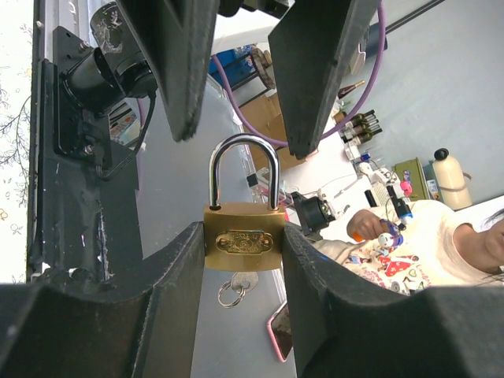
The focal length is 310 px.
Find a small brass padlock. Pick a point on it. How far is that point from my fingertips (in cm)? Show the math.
Where the fingertips would meet: at (243, 229), depth ≈ 14.9 cm
Small brass padlock: at (244, 231), depth ≈ 13.9 cm
Ahead = object depth - fingertip depth = 13.9 - 14.9 = -1.0 cm
Right of the fingertips ≈ 0.1 cm
Down from the fingertips ≈ 0.0 cm
Total distance = √(ahead² + right² + down²) = √((-1.0)² + 0.1² + 0.0²) = 1.0 cm
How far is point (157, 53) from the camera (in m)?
0.115
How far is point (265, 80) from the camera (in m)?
2.283
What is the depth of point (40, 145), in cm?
31.7
